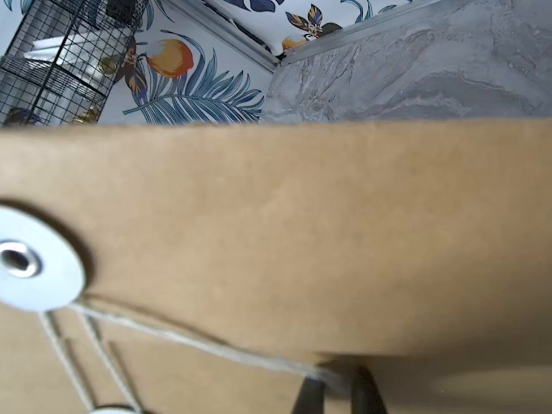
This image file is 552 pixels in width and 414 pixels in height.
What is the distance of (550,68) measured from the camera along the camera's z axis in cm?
34.8

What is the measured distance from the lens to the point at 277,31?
0.805 metres

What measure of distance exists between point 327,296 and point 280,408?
3.9cm

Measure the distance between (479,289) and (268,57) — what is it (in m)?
0.860

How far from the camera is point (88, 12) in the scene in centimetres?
66.5

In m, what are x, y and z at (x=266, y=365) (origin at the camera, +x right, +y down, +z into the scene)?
(-0.001, 0.033, 0.090)

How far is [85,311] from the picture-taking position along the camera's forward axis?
0.298ft

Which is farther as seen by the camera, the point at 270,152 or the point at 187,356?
the point at 187,356

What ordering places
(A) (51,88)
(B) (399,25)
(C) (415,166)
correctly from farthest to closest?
(B) (399,25)
(A) (51,88)
(C) (415,166)

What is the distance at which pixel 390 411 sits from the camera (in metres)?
0.095

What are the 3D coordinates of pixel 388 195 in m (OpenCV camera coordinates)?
(0.019, -0.002, 0.062)

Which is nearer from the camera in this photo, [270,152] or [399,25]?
[270,152]

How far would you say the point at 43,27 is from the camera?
2.066ft

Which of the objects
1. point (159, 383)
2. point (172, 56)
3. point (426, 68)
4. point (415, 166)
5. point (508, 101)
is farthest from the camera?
point (172, 56)

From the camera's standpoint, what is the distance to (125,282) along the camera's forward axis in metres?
0.084

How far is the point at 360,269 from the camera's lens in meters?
0.071

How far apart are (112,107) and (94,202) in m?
0.712

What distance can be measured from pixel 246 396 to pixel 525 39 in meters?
0.460

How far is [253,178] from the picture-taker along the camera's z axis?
6.4cm

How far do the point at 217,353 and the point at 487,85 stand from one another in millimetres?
438

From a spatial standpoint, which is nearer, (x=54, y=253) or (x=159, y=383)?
(x=54, y=253)

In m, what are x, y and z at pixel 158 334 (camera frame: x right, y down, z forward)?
(-0.025, 0.026, 0.091)

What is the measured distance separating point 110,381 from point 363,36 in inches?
24.90
